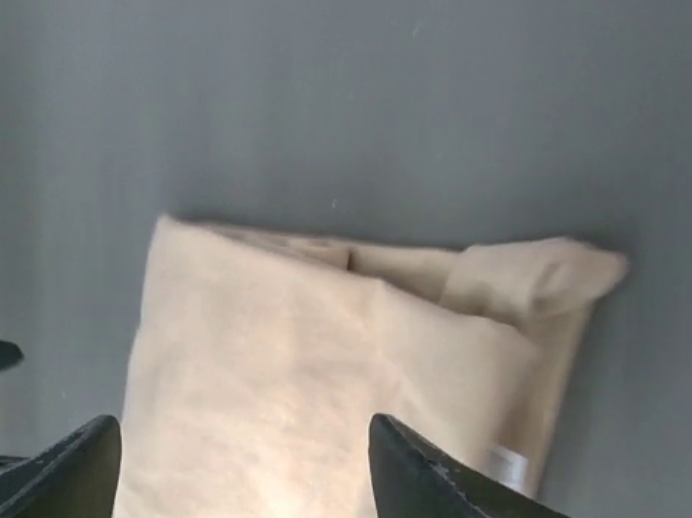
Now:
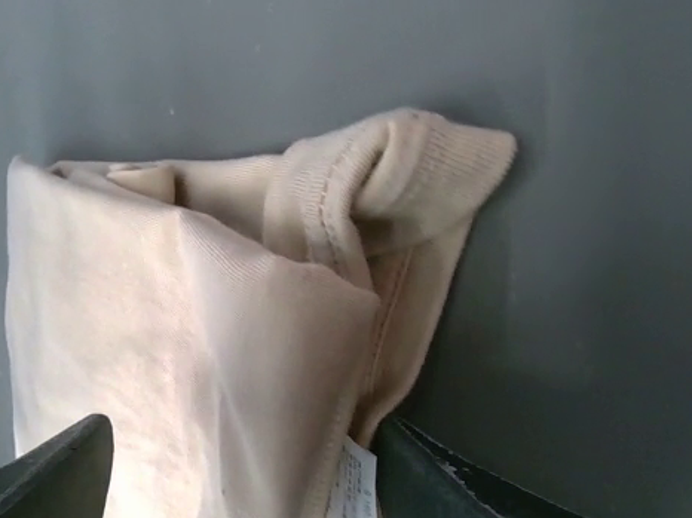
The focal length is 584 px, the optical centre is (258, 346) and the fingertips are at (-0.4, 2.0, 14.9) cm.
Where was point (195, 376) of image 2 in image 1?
[374, 395]
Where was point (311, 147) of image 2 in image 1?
[492, 251]
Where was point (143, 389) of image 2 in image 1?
[315, 404]
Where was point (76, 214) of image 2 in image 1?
[265, 271]
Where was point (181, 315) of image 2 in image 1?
[365, 352]
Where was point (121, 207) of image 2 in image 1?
[319, 272]
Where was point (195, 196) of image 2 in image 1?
[366, 268]
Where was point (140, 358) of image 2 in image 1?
[316, 381]
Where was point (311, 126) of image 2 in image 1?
[464, 232]
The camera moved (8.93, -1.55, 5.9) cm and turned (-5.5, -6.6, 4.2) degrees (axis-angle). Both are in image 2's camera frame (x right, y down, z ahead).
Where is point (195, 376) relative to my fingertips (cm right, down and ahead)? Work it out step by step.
In image 1: (374, 395)
Lens distortion: small
With the camera's turn undone = (374, 395) rotated by (5.5, 6.6, -4.2) degrees = (447, 328)
Shift in x = 447 - 195 = 252 px
Pixels from centre = 447 - 258 = 189 px
Depth = (focal length * move right - pixels from centre * move ahead) / shift = (584 * 8.93 - 189 * 5.9) / 252 = (5215.12 - 1115.1) / 252 = 4100.02 / 252 = 16.3 cm
Right of the camera = (x - centre x) * depth / focal length = (195 - 258) * 16.3 / 584 = -1.8 cm
Down from the camera = (y - centre y) * depth / focal length = (376 - 346) * 16.3 / 584 = 0.8 cm
From the fingertips = (right, down, depth) - fingertips = (-1.8, 0.8, 16.3) - (-0.4, 2.0, 14.9) = (-1.4, -1.2, 1.4) cm
If I closed now, would that point be between the fingertips? no
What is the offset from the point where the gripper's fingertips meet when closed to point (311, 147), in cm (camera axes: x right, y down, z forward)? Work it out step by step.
In image 1: (492, 251)
Lens distortion: small
With the camera's turn undone = (492, 251) rotated by (5.5, 6.6, -4.2) degrees = (570, 164)
Shift in x = 570 - 311 = 259 px
Pixels from centre = 570 - 258 = 312 px
Depth = (focal length * move right - pixels from centre * move ahead) / shift = (584 * 8.93 - 312 * 5.9) / 259 = (5215.12 - 1840.8) / 259 = 3374.32 / 259 = 13.0 cm
Right of the camera = (x - centre x) * depth / focal length = (311 - 258) * 13.0 / 584 = 1.2 cm
Down from the camera = (y - centre y) * depth / focal length = (147 - 346) * 13.0 / 584 = -4.4 cm
From the fingertips = (right, down, depth) - fingertips = (1.2, -4.4, 13.0) - (-0.4, 2.0, 14.9) = (1.6, -6.4, -1.9) cm
If I closed now, would that point be between the fingertips? no
